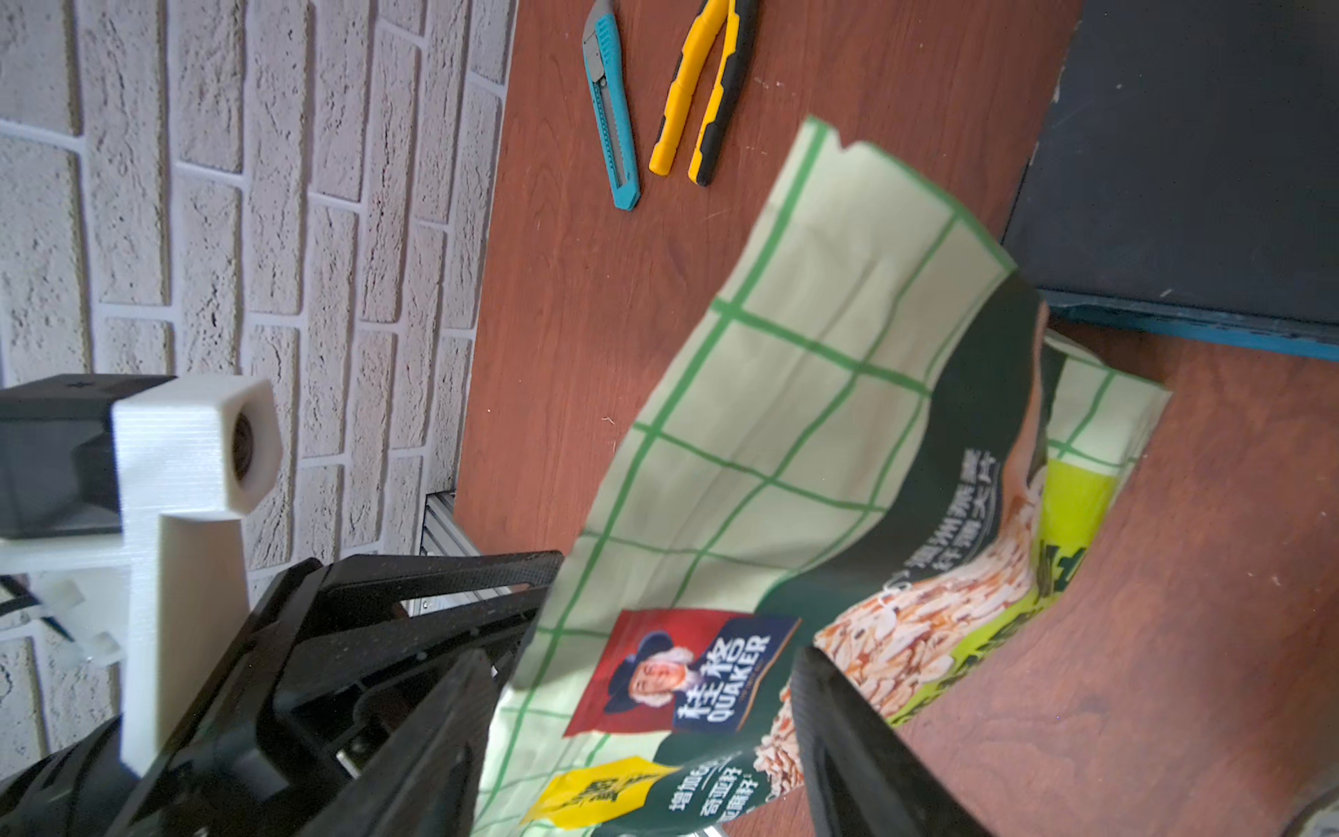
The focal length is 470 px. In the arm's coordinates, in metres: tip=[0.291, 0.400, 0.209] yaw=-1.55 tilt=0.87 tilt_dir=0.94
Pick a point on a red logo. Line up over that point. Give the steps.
Red logo: at (689, 676)
Going straight down, the gripper lands at: (685, 658)
Error right in the picture ≈ -0.003 m
Error up in the picture ≈ -0.007 m
Picture right, in the arm's axes = (cos(yaw), sin(yaw)) = (cos(-1.55), sin(-1.55)) = (0.021, -1.000)
Picture up, in the arm's axes = (-sin(yaw), cos(yaw)) = (1.000, 0.021)
Move = error right · picture right + error up · picture up = -0.003 · (0.021, -1.000) + (-0.007) · (1.000, 0.021) = (-0.007, 0.003) m
New position = tip + move = (0.291, 0.400) + (-0.007, 0.003) = (0.284, 0.403) m
Distance to move = √((-0.007)² + 0.003²) = 0.008 m
Lined up before moving (within 0.02 m)? 0.008 < 0.02, so yes
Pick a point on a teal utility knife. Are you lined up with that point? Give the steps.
Teal utility knife: at (613, 124)
Going straight down, the gripper lands at: (685, 658)
Error right in the picture ≈ -0.208 m
Error up in the picture ≈ 0.268 m
Picture right, in the arm's axes = (cos(yaw), sin(yaw)) = (cos(-1.55), sin(-1.55)) = (0.021, -1.000)
Picture up, in the arm's axes = (-sin(yaw), cos(yaw)) = (1.000, 0.021)
Move = error right · picture right + error up · picture up = -0.208 · (0.021, -1.000) + 0.268 · (1.000, 0.021) = (0.264, 0.214) m
New position = tip + move = (0.291, 0.400) + (0.264, 0.214) = (0.555, 0.614) m
Distance to move = √(0.264² + 0.214²) = 0.340 m
Lined up (within 0.02 m)? 0.340 ≥ 0.02, so no
